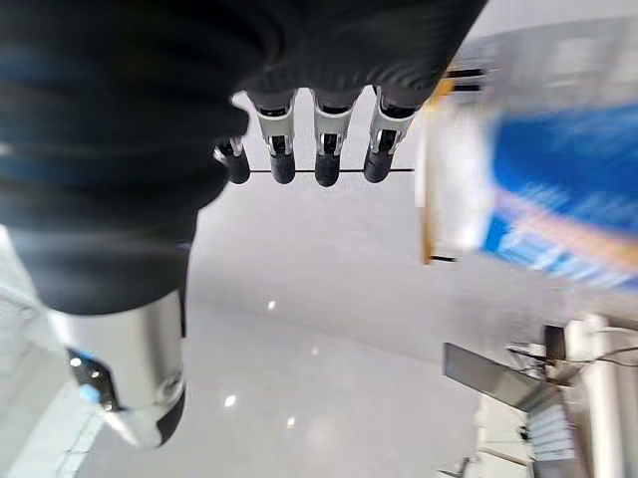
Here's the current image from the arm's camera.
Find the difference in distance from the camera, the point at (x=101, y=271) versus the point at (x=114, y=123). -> by 3.1 cm
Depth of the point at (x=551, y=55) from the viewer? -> The camera is 30.9 cm from the point at (x=551, y=55).
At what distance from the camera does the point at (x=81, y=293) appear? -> 7.7 cm.
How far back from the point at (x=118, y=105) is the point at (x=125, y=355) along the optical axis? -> Around 5.9 cm, I think.
